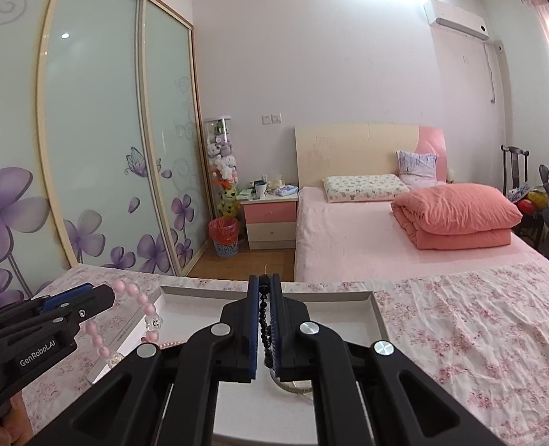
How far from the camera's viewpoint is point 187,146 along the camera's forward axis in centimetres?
186.6

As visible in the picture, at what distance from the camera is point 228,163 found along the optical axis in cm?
201.5

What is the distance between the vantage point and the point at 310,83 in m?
1.858

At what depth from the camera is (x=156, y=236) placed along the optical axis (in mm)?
1457

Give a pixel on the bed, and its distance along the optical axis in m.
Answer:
(362, 241), 1.143 m

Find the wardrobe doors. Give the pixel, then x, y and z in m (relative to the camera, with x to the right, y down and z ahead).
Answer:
(101, 124), at (-0.891, -0.514, 0.933)

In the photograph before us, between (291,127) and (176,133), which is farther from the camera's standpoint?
(291,127)

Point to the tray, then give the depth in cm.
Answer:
[376,311], 26.9 cm

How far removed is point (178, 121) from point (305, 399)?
6.480 feet

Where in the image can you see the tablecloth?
(479, 339)

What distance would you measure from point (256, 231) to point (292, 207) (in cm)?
37.1

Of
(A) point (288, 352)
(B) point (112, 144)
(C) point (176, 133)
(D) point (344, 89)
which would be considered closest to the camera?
(A) point (288, 352)

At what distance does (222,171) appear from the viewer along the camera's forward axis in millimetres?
2018

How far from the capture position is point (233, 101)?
1985 mm

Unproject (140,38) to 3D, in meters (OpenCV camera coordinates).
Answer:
(-0.869, -1.224, 1.044)

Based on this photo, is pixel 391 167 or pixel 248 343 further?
pixel 391 167

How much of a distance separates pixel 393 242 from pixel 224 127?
1587 mm

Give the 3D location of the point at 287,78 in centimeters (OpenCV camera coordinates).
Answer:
(12.4, -127.9, 186.5)

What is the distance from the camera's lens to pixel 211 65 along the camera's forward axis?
1.873 m

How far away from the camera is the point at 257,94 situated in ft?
6.379

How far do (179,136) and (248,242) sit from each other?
1105mm
